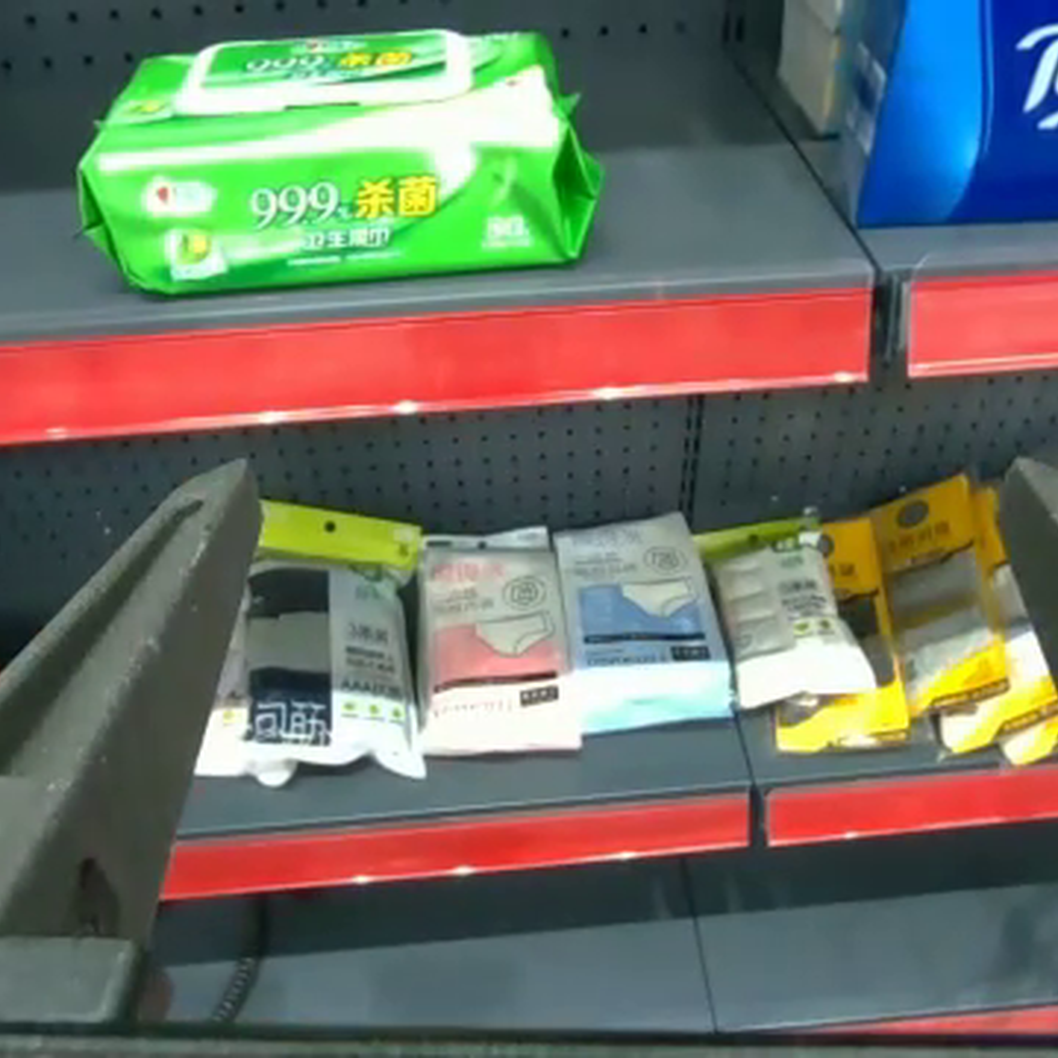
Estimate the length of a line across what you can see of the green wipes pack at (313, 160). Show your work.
Real size ~ 18.7 cm
Edges: (78, 179), (577, 140)
Size in pixels = sqrt((577 - 78)**2 + (179 - 140)**2) = 501 px
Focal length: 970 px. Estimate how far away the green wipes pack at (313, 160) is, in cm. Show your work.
Distance from the camera = focal length * real size / size in pixels = 970 * 18.7 / 501 = 36.2 cm
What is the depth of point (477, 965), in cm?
100.7
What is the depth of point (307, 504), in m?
0.812
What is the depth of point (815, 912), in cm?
107.1
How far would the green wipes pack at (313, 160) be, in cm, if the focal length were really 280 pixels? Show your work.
Distance from the camera = focal length * real size / size in pixels = 280 * 18.7 / 501 = 10.5 cm
